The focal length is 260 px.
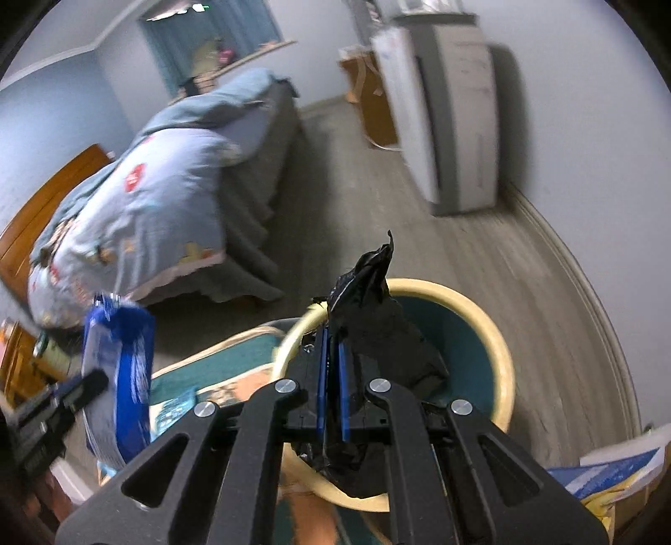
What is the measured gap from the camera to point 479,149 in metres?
0.56

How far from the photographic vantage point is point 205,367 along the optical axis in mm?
347

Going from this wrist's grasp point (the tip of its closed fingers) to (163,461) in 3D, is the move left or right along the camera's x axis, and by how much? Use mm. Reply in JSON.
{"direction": "left", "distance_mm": 45}

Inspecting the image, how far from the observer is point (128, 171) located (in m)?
0.44

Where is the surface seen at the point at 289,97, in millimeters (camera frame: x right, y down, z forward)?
(-299, -1257, 1496)

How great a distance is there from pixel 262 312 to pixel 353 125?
1.49 m

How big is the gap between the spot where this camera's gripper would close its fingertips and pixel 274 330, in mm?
257

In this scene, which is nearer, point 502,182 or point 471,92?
point 471,92

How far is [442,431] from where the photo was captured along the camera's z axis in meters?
0.06

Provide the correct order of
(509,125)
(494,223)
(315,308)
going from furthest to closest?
(494,223)
(509,125)
(315,308)

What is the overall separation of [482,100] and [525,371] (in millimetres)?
640

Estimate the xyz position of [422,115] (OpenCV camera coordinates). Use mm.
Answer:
(223, -393, 520)

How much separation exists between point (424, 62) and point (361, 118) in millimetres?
723

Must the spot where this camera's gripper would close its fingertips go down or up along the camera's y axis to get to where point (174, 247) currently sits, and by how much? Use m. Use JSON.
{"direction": "up", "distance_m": 0.087}

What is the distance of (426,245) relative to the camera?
68.6 cm

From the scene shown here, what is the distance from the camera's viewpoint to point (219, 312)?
0.77 m

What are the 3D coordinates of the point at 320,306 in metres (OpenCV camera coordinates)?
(-0.014, 0.039, 0.322)

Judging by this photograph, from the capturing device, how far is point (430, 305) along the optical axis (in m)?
0.29

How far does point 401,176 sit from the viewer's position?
3.145 feet

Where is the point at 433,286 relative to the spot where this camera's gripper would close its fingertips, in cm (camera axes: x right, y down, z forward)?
(11.8, -2.3, 15.7)

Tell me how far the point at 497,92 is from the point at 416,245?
540mm

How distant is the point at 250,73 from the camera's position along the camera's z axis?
3.421 ft

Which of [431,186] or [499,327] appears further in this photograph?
[431,186]

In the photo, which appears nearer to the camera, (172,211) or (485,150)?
(172,211)

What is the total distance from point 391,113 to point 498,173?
2.021ft

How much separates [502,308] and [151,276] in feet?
2.65

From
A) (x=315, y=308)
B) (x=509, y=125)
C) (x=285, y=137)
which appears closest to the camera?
(x=315, y=308)
